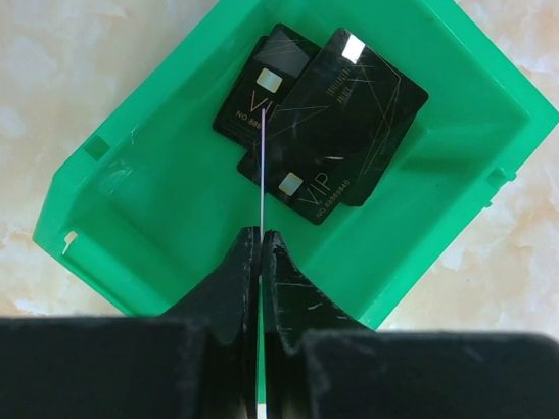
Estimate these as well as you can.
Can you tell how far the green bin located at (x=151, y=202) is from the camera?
225 millimetres
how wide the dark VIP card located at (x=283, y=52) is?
25 millimetres
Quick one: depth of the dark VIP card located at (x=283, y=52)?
220 millimetres
